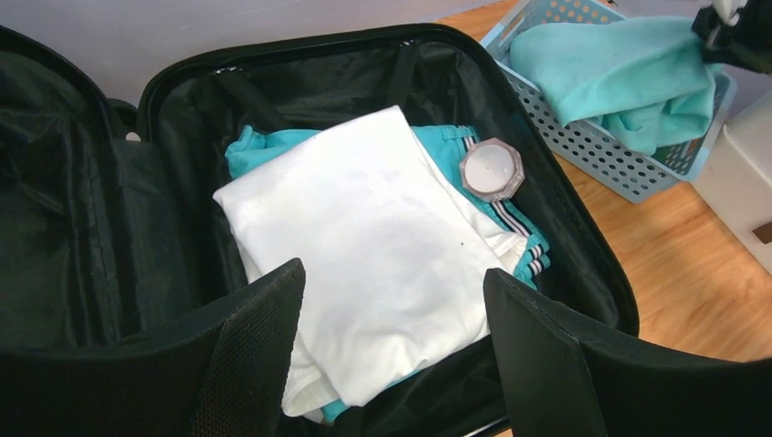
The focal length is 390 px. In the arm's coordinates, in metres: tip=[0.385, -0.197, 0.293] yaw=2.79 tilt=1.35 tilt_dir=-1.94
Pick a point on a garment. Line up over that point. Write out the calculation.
Garment: pixel (364, 237)
Going straight down, the gripper lands at: (372, 348)
Gap right in the image ≈ -0.011 m
Gap up in the image ≈ 0.105 m
Image right, in the arm's axes = (cos(yaw), sin(yaw)) = (cos(2.79), sin(2.79)) = (-0.939, 0.344)
Image up, in the arm's axes = (-sin(yaw), cos(yaw)) = (-0.344, -0.939)
Move = gap right × image right + gap up × image up = -0.011 × (-0.939, 0.344) + 0.105 × (-0.344, -0.939) = (-0.026, -0.102) m
New position = tip + move = (0.385, -0.197) + (-0.026, -0.102) = (0.359, -0.299) m
Length of the move = √((-0.026)² + (-0.102)²) = 0.105 m
Lined up before the move (within 0.02 m)? 0.105 ≥ 0.02, so no
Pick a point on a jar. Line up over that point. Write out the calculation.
Jar: pixel (492, 167)
Going straight down, the gripper lands at: (372, 348)
Gap right in the image ≈ 0.123 m
Gap up in the image ≈ 0.197 m
Image right, in the arm's axes = (cos(yaw), sin(yaw)) = (cos(2.79), sin(2.79)) = (-0.939, 0.344)
Image up, in the arm's axes = (-sin(yaw), cos(yaw)) = (-0.344, -0.939)
Move = gap right × image right + gap up × image up = 0.123 × (-0.939, 0.344) + 0.197 × (-0.344, -0.939) = (-0.183, -0.143) m
New position = tip + move = (0.385, -0.197) + (-0.183, -0.143) = (0.202, -0.340) m
Length of the move = √((-0.183)² + (-0.143)²) = 0.232 m
Lined up before the move (within 0.02 m)? 0.232 ≥ 0.02, so no
